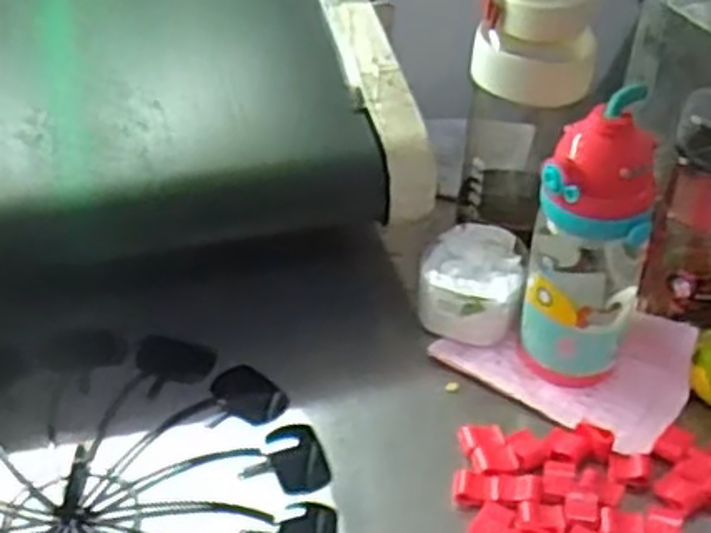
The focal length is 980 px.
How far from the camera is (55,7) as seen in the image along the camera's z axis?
805 mm

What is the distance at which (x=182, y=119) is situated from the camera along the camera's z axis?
73.4cm

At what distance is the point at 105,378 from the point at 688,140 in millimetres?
442

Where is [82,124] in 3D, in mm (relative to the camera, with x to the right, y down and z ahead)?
(-202, -105, 720)

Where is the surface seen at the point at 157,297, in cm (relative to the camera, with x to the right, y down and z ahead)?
(-16.0, 2.5, 78.7)

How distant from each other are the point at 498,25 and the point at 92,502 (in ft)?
1.380

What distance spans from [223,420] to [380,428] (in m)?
0.112

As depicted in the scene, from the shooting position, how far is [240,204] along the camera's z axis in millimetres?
758

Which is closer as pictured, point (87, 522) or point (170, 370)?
point (87, 522)

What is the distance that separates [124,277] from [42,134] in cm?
13.0

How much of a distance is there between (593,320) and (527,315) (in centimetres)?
5.1

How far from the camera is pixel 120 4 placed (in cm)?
81.6

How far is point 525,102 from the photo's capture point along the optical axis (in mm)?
717

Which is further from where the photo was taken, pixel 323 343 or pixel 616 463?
pixel 323 343

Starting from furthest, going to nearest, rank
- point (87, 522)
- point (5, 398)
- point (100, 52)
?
point (100, 52) > point (5, 398) > point (87, 522)

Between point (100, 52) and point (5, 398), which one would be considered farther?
point (100, 52)

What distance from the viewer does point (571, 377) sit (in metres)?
0.716

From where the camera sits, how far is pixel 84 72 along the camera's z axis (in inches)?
29.82

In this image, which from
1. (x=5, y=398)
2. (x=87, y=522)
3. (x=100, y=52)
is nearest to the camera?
(x=87, y=522)

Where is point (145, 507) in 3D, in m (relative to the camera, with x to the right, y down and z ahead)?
(-0.137, 0.157, 0.635)

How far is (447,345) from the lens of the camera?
0.733 metres

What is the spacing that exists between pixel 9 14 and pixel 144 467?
395mm

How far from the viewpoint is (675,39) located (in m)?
0.745
